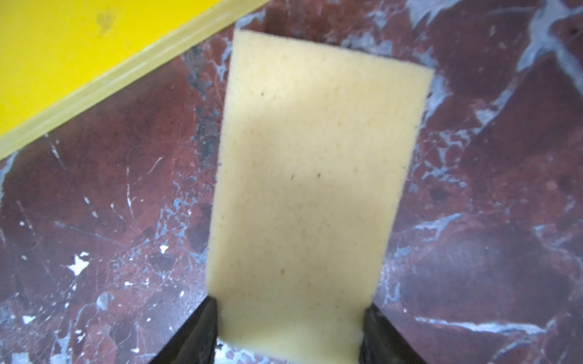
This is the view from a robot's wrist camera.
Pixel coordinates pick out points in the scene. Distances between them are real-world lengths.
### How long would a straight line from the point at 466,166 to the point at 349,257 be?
approx. 66 mm

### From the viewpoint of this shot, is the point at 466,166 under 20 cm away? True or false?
true

